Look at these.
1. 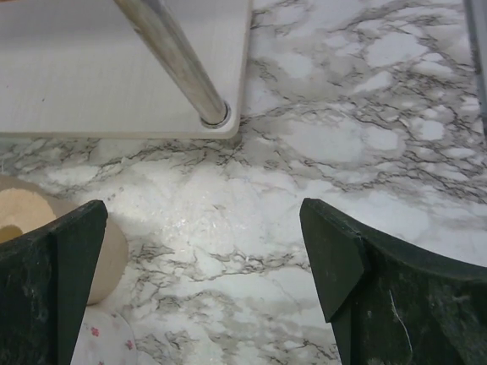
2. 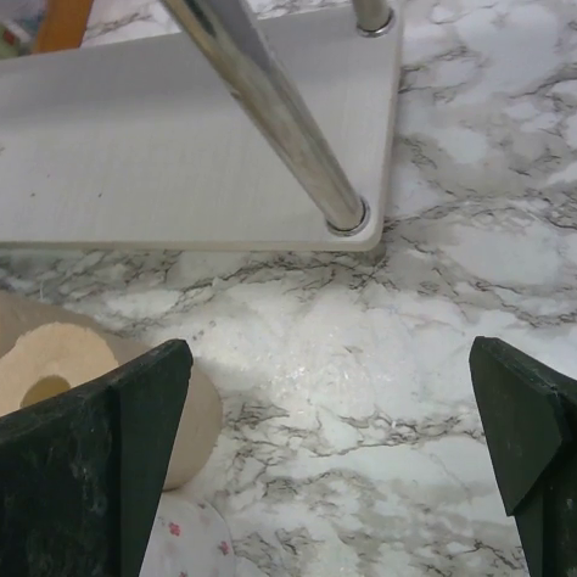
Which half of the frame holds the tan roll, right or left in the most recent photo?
left
